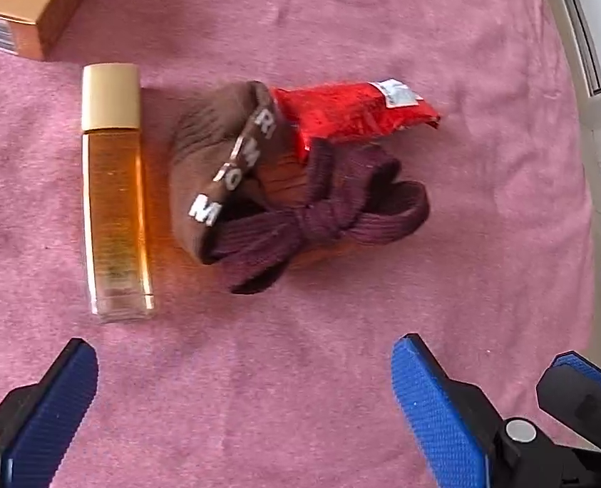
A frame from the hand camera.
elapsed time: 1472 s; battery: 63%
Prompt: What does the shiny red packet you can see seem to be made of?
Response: It seems to be made of shiny foil or plastic film.

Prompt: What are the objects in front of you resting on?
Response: A pinkish-purple cloth

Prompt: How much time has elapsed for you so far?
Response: 1472 s

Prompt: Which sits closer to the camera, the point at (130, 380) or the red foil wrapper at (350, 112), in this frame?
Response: The point at (130, 380)

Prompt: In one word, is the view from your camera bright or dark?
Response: Bright

